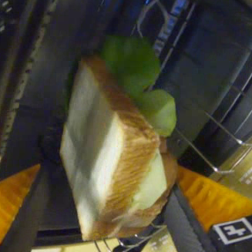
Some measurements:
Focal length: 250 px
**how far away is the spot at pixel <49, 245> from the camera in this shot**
0.196 m

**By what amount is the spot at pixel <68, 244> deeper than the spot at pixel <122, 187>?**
0.110 m

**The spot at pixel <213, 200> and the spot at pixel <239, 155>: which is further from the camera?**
The spot at pixel <239, 155>

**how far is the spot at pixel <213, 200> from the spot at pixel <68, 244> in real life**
0.170 m

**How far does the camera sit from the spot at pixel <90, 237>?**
0.118 m

